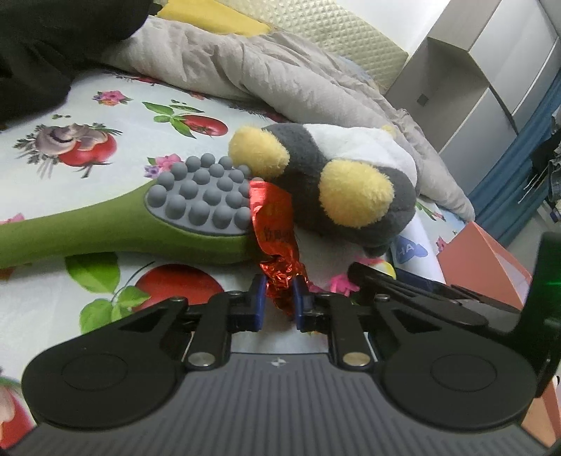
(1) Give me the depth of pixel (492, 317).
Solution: 123 mm
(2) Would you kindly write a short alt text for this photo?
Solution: A robot gripper reaches towards a shiny red item among objects on a fruit-patterned cloth.
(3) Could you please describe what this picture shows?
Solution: A black gripper is near a shiny red object on a white cloth printed with fruit and flowers, beside a green-handled brush and a striped item with yellow ends, with bunched fabric behind them.
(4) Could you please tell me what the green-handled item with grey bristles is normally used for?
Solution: It looks like a hairbrush, which is normally used for brushing and detangling hair.
